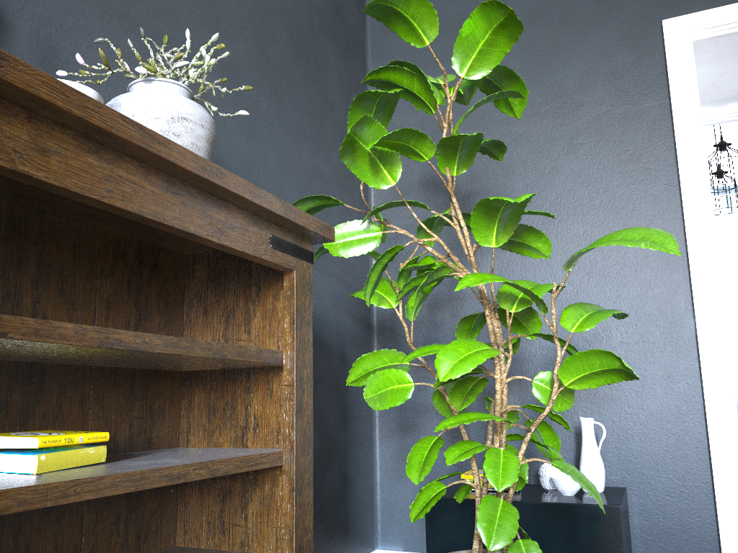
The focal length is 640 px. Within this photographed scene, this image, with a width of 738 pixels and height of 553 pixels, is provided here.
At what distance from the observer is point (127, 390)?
1.52 meters

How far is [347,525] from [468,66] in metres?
1.82

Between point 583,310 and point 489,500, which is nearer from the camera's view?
point 489,500

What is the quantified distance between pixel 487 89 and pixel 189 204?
119 cm

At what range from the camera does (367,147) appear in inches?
67.3

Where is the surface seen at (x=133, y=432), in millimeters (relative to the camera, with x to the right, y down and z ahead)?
(-562, 348, 1527)

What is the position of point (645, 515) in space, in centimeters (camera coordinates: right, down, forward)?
(106, 88, 244)

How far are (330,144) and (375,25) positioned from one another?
2.98 ft

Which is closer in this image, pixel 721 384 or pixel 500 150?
pixel 500 150

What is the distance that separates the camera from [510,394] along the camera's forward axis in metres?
2.72

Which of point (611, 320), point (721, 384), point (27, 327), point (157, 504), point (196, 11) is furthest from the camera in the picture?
point (611, 320)

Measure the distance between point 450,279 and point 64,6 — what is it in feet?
6.18

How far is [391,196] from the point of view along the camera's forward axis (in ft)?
10.2

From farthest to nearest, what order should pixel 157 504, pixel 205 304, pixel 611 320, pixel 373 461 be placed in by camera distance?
pixel 373 461, pixel 611 320, pixel 205 304, pixel 157 504

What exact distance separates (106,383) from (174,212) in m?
0.53

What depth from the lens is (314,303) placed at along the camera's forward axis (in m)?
2.52

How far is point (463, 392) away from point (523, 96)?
846mm

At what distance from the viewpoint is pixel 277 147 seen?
236 cm

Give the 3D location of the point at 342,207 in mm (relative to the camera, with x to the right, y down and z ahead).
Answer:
(-117, -351, 2839)

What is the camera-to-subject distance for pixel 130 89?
1.37 meters

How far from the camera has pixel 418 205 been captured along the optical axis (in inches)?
72.8

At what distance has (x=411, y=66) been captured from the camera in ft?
6.15

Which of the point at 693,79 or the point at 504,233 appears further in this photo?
the point at 693,79
